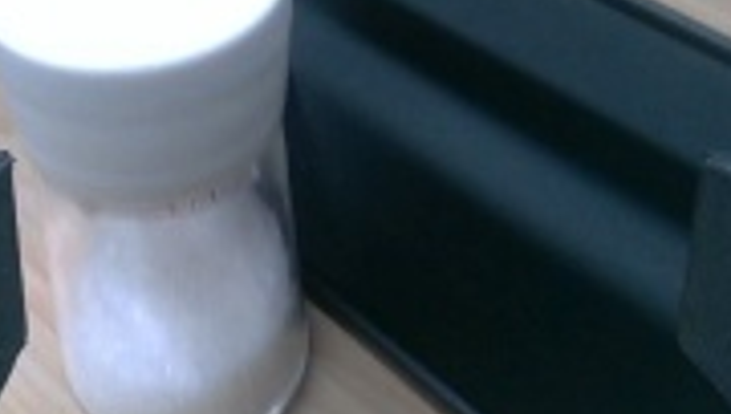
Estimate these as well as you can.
distance from camera to the black shelf rack at (x=627, y=180) in meters?
around 0.279 metres
What depth would a depth sensor at the camera report for the spot at (x=18, y=62) in meters?
around 0.129 metres
From this vantage point, how far off is the spot at (x=38, y=351) in meters?
around 0.234 metres
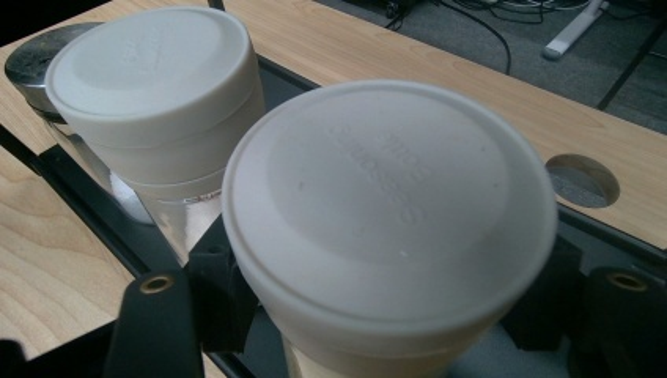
distance from camera to the white lid at (x=153, y=77) in meters?
around 0.089 metres
What depth would a depth sensor at the camera report for the spot at (x=445, y=41) in meters?
around 1.557 metres
From this vantage point, how far off is the metal lid at (x=32, y=60) in meters?
around 0.141 metres
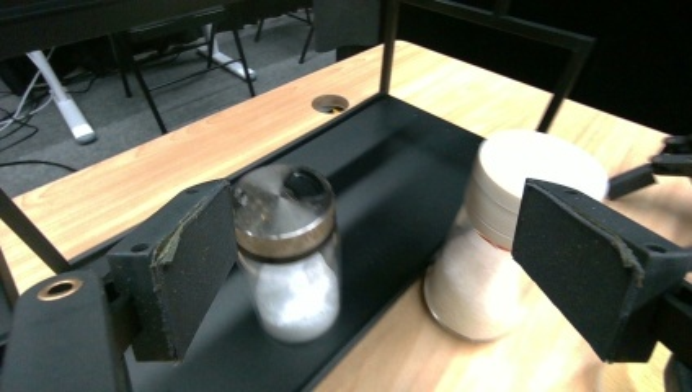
distance from camera to the spot at (x=361, y=252) in meters?
around 0.272 metres
What depth would a depth sensor at the camera report for the metal lid at (x=288, y=252) in meters?
around 0.162 metres
From this vantage point, how far off is the spot at (x=467, y=89) in meters?
around 0.489 metres
